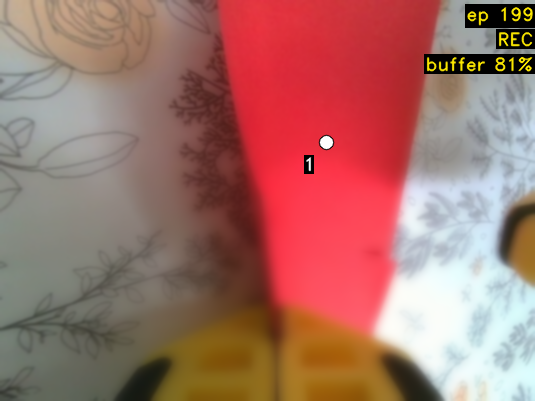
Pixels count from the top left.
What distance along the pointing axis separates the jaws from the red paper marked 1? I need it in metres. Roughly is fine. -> Approximately 0.03 meters.
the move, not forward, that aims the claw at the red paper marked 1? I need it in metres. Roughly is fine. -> Right: 0.02 meters; up: 0.04 meters.
